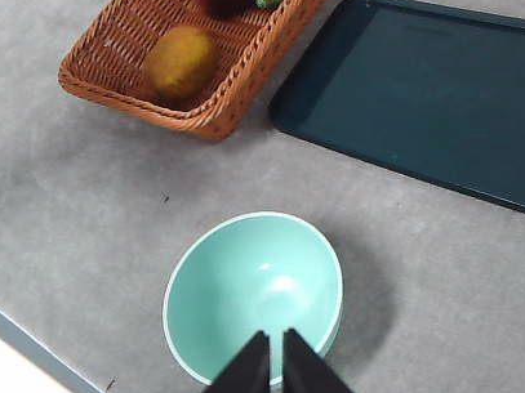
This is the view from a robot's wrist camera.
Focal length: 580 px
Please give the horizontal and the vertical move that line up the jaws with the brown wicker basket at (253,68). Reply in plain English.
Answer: 0.6 inches to the left and 0.3 inches up in the tool frame.
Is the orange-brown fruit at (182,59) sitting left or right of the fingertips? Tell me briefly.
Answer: The orange-brown fruit at (182,59)? left.
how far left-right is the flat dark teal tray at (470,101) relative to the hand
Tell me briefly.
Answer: Close to 5.9 inches to the right.
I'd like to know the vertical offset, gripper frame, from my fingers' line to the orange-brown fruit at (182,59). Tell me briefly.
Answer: Looks like 0.5 inches up.
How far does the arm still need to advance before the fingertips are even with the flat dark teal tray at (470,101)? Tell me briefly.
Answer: That'd be 13.5 inches.
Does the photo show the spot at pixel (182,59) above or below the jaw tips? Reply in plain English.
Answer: In the photo, the spot at pixel (182,59) is above the jaw tips.
